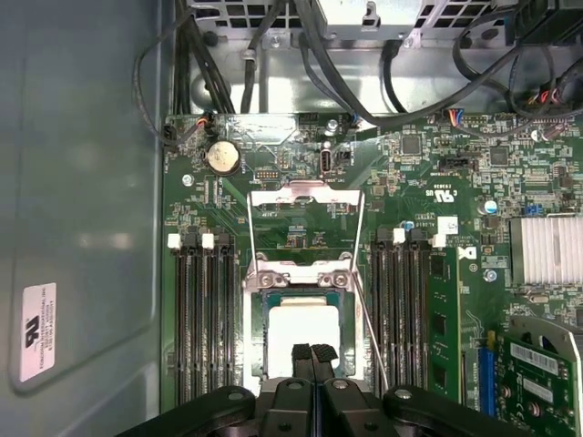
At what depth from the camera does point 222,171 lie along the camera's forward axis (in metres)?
0.23

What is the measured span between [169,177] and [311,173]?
3.65 inches

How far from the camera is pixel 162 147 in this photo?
0.769 feet

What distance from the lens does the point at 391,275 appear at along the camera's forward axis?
0.23 meters

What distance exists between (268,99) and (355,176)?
0.271 feet

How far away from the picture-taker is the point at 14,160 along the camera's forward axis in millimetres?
110

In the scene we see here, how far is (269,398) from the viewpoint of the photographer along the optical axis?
111 mm

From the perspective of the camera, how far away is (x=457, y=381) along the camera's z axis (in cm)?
19.5

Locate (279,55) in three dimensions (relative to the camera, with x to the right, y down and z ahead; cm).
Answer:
(-0.7, -11.8, 25.5)

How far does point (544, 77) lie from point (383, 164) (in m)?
0.14

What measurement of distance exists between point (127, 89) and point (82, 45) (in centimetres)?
4.1

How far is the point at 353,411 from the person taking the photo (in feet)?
0.30

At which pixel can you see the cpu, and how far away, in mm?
(301, 332), 221 mm

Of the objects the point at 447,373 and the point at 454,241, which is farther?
the point at 454,241

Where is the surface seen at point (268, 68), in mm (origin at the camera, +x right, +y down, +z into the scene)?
(-15, -109, 255)

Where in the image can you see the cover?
[305, 193]

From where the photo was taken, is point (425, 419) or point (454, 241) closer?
point (425, 419)

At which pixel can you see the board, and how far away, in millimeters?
(428, 182), 235 millimeters

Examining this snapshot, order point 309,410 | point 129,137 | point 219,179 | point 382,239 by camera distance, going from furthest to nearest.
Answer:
point 219,179 → point 382,239 → point 129,137 → point 309,410

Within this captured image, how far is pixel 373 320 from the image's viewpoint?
228 mm
